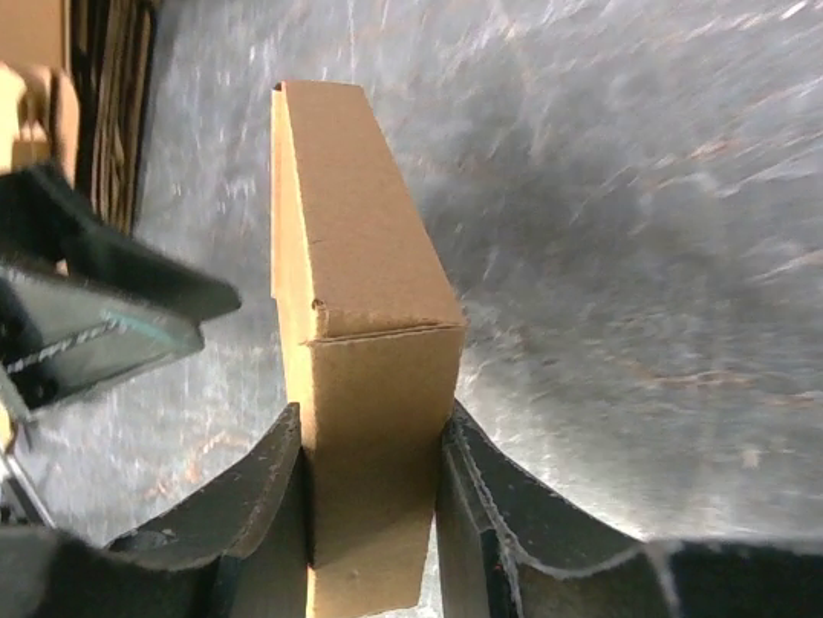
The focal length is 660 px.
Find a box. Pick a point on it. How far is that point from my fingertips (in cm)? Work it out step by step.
Where the fingertips would meet: pixel (375, 413), depth ≈ 15.0 cm
Box: pixel (369, 314), depth ≈ 10.4 cm
Ahead = object depth − fingertip depth = 10.4 − 15.0 = -4.6 cm
Right of the fingertips ≈ 0.0 cm
Down from the fingertips ≈ -2.1 cm
Straight-line distance = √(ahead² + right² + down²) = √((-4.6)² + 0.0² + (-2.1)²) = 5.1 cm
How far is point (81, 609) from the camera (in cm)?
3.6
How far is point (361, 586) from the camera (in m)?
0.141
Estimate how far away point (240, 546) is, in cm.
7.0
